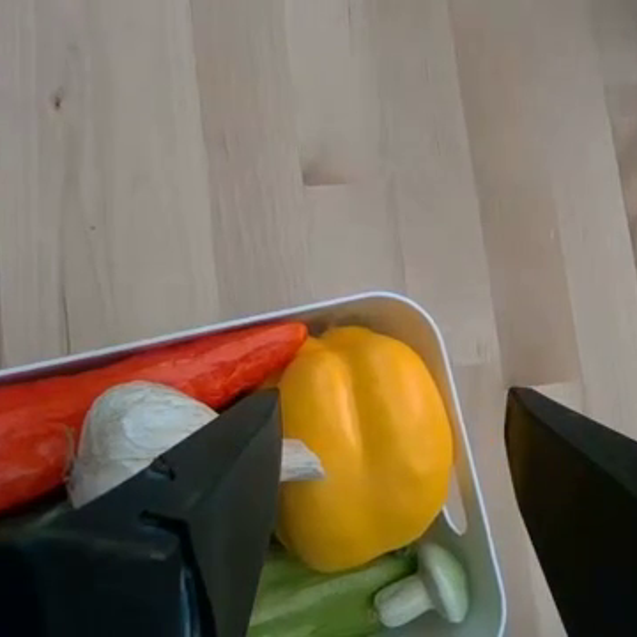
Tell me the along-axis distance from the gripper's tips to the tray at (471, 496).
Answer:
approximately 81 mm
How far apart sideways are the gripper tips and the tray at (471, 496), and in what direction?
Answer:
right: 35 mm
